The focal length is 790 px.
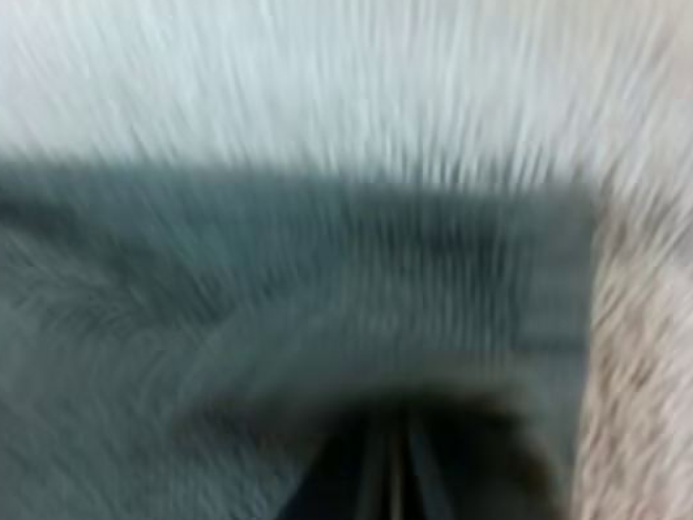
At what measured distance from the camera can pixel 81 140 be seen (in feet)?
0.456

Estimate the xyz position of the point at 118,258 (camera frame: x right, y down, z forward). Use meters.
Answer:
(-0.041, 0.000, 0.144)

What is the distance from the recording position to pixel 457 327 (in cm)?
13.0

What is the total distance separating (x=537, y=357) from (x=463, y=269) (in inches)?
0.72

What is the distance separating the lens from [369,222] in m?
0.131

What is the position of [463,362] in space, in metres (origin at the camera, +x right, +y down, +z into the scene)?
(0.019, 0.017, 0.130)

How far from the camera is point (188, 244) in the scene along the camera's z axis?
5.49 inches

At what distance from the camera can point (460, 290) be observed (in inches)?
5.08

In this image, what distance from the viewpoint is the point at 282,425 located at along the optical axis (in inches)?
5.48

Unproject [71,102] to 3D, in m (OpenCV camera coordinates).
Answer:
(-0.048, -0.027, 0.139)

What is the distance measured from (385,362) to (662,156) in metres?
0.056

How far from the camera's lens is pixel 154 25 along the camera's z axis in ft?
0.463

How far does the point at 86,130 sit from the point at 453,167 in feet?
0.209

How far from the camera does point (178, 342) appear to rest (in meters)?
0.143

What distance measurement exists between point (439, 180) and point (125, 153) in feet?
0.178

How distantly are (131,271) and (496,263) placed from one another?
6.5 centimetres

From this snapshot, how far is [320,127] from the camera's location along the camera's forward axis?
5.16 inches

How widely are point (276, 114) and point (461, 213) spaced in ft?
0.116
